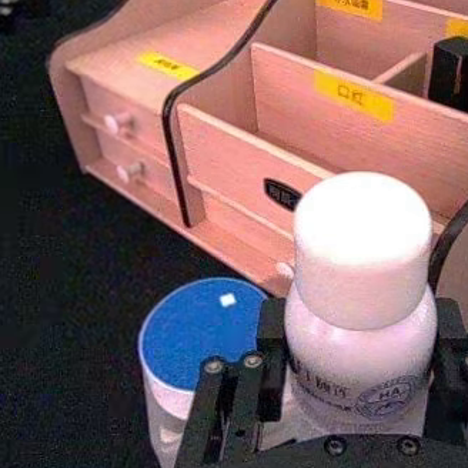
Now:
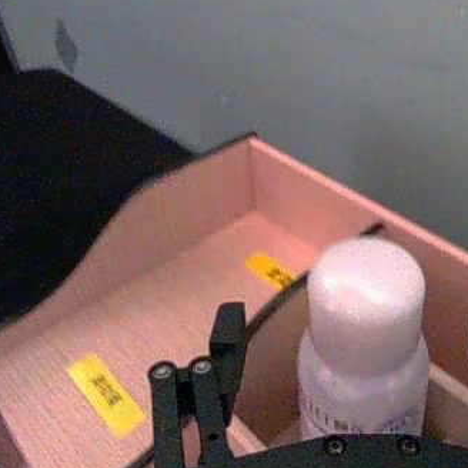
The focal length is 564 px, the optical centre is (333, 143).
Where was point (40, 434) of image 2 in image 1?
[125, 82]
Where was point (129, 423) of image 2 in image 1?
[189, 74]
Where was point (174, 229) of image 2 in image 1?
out of view
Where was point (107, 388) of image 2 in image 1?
[168, 63]
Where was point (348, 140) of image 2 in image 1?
out of view
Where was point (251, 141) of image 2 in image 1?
out of view
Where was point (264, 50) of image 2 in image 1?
out of view
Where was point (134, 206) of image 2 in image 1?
out of view
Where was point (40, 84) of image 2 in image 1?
out of view
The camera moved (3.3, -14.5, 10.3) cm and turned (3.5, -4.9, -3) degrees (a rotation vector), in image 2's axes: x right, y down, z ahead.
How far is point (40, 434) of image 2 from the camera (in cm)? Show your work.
Match in image 1: (125, 82)
Lens distortion: too large to triangulate
Depth: about 23.7 cm
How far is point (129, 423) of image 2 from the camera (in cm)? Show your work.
Match in image 1: (189, 74)
Lens distortion: small
Corrected for the turn = (189, 74) rotated by (-3.5, 4.9, 3) degrees = (243, 104)
Disparity in y = 104 - 423 = -319 px
Pixels from centre = 104 - 143 = -39 px
Depth = (focal length * move down - pixels from centre * move ahead) / disparity = (564 * (-14.5) - (-39) * 10.3) / (-319) = (-8178 - (-401.7)) / (-319) = -7776.3 / (-319) = 24.4 cm
